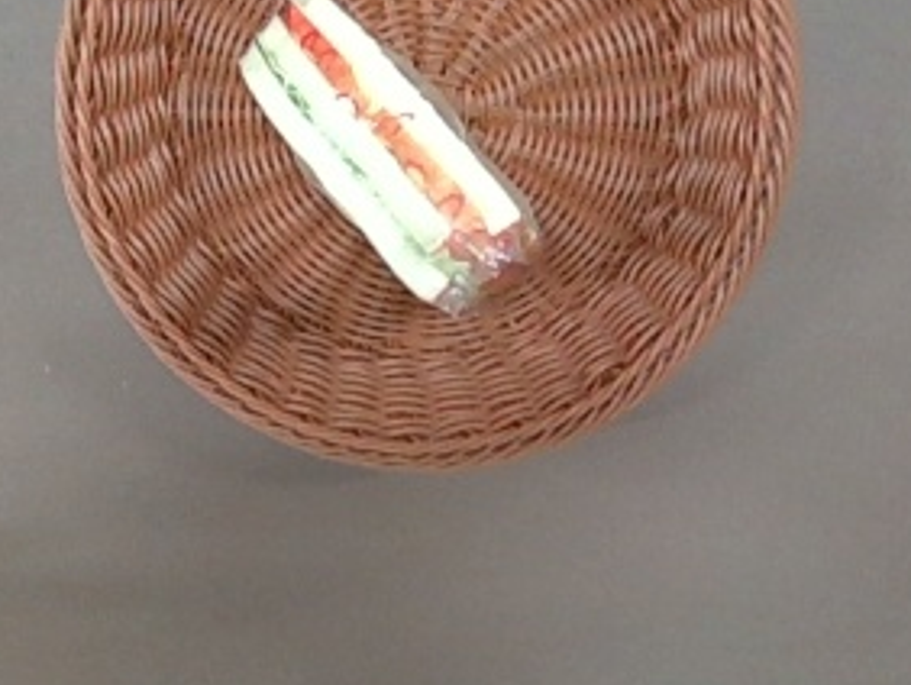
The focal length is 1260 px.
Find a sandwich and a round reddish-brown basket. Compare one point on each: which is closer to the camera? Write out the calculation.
Sandwich: at (382, 150), depth ≈ 45.7 cm
Round reddish-brown basket: at (650, 282), depth ≈ 53.9 cm
Compare the depths: 45.7 < 53.9
Answer: sandwich
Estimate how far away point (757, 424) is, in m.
0.59
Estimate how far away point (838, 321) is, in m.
0.58
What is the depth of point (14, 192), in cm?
55.9
